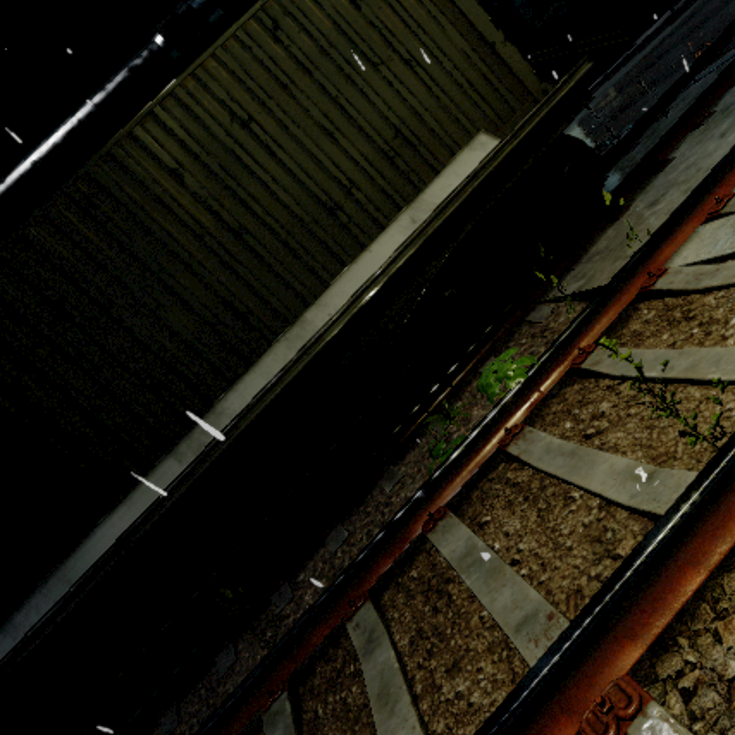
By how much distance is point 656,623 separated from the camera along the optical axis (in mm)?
1667

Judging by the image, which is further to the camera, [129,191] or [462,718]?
[129,191]

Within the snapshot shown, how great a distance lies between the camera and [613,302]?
3.93 meters

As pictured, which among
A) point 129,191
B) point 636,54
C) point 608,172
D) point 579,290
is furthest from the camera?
point 636,54

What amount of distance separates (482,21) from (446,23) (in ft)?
1.27

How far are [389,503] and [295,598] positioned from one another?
4.18ft

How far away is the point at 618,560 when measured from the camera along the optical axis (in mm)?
2205

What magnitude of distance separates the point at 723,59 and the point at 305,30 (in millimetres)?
6275

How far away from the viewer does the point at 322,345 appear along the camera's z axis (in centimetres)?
556

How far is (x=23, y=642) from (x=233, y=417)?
110 inches

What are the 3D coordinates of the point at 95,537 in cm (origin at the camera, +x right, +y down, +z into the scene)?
(-261, 166, 538)

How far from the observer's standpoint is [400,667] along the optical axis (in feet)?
9.12

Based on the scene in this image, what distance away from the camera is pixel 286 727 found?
3171mm

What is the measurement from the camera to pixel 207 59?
223 inches

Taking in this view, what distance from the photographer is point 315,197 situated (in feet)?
18.9

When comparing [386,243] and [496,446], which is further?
[386,243]

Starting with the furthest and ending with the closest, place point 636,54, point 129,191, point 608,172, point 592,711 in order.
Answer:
point 636,54, point 608,172, point 129,191, point 592,711

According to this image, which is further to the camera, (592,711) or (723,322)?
(723,322)

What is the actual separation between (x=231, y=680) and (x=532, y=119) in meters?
6.29

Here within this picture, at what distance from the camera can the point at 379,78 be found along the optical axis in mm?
5893

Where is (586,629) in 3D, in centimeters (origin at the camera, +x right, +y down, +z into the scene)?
(70, 84, 167)

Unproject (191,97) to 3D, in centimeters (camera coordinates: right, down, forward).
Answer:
(-168, -260, 561)

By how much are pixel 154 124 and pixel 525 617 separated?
5.47 m
